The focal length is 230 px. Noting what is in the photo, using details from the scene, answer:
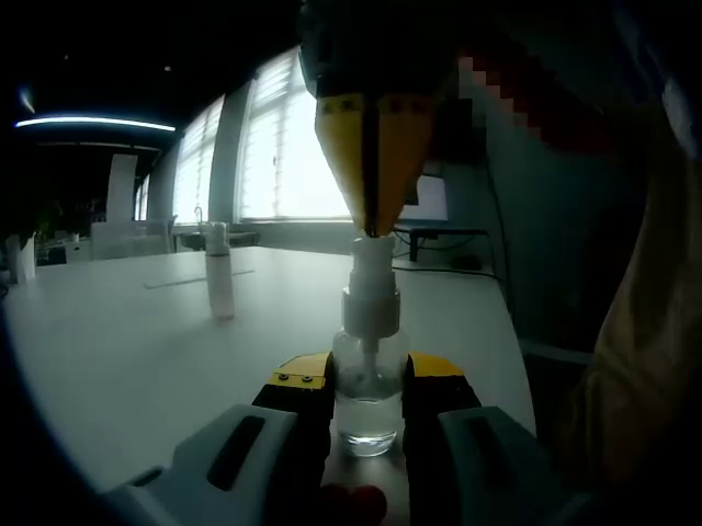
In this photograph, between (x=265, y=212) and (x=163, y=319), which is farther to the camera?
(x=265, y=212)

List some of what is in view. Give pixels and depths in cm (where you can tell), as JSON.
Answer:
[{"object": "thin strip", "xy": [197, 279], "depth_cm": 42.8}, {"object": "white table", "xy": [133, 339]}, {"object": "pump bottle", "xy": [369, 373], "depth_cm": 8.2}]

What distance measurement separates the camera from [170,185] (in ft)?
10.566

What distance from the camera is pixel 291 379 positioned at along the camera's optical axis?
0.250 ft

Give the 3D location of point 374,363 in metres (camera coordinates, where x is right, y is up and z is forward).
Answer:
(0.006, -0.042, 0.082)

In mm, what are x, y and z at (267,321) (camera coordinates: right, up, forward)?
(-113, -84, 264)

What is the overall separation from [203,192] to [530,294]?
3458mm

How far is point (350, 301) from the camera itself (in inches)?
3.10

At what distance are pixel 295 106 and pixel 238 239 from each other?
47.42 inches

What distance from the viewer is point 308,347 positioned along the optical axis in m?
0.209

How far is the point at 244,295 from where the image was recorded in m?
0.360

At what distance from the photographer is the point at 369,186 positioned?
82 mm

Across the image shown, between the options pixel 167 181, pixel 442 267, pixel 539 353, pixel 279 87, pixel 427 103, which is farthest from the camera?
pixel 167 181

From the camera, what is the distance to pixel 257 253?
0.898 meters

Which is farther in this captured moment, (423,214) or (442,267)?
(423,214)

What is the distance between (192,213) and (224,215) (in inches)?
43.71

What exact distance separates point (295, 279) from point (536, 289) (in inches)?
41.15

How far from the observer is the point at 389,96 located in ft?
0.239
